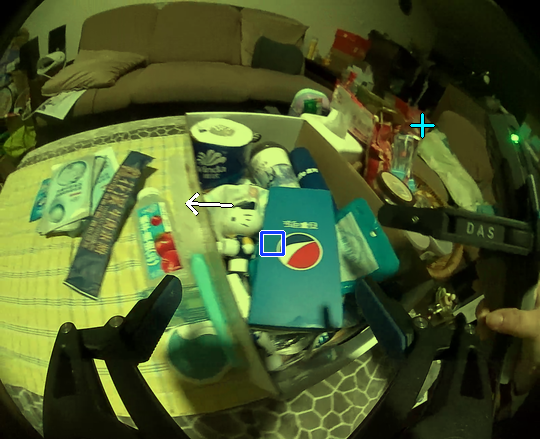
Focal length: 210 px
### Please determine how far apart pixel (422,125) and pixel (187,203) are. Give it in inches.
Best guess: 26.1 in.

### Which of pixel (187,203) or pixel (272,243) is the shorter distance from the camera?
Pixel (272,243), I think.

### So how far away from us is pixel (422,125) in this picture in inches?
Estimated at 18.2 in.

